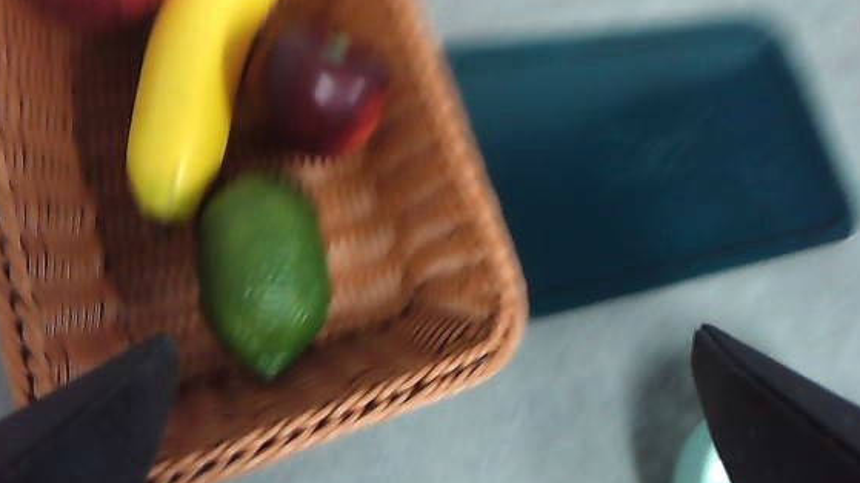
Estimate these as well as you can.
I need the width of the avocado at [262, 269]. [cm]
5.2 centimeters, roughly.
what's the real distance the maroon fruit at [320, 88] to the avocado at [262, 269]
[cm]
I'd say 8.1 centimeters.
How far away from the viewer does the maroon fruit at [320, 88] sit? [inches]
The depth is 11.9 inches.
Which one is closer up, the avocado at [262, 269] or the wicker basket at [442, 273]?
The closer one is the avocado.
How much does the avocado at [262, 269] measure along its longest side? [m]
close to 0.085 meters
